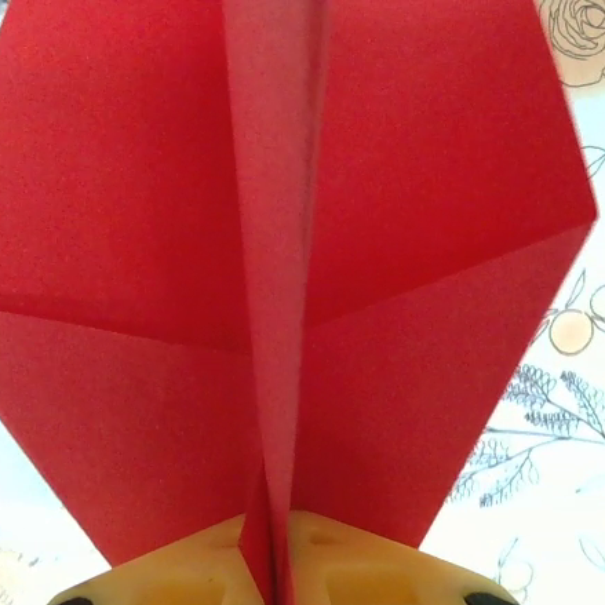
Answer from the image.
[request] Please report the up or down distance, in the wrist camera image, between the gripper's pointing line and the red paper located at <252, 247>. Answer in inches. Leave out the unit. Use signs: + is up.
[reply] 1.9
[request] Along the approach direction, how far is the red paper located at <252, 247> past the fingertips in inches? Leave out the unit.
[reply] 0.5
